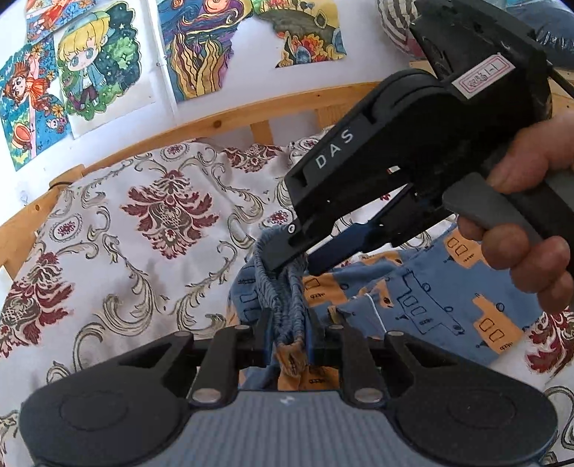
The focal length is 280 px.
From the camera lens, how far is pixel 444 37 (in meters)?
0.099

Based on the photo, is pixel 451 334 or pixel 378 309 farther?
pixel 378 309

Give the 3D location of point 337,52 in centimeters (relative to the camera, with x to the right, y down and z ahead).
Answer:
(15.8, -57.3, 72.3)

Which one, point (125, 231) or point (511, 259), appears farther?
point (125, 231)

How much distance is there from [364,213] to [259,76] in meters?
0.522

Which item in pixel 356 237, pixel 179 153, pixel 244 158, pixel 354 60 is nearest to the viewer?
pixel 356 237

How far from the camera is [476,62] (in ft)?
0.271

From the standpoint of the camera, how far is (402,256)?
319 mm

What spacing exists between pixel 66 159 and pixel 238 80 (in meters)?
0.543

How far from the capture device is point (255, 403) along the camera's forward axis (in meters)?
0.054

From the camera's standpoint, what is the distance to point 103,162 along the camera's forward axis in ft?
1.900

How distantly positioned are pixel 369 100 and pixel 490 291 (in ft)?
0.831

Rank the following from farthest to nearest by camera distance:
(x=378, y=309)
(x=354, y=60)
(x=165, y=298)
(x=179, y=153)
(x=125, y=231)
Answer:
(x=354, y=60)
(x=179, y=153)
(x=125, y=231)
(x=165, y=298)
(x=378, y=309)

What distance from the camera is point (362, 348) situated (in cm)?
8.1

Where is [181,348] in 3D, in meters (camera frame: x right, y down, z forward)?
(-0.033, 0.036, 0.077)

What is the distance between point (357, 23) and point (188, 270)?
0.891m

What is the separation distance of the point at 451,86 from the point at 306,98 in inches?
26.89

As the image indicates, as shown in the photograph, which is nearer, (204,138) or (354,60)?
(204,138)

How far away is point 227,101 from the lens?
694 mm

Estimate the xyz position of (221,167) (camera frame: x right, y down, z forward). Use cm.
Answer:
(-13.9, -14.1, 56.8)

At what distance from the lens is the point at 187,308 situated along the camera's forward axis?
1.029ft

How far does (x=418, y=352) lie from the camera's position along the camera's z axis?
0.250ft

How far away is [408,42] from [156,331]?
3.141ft
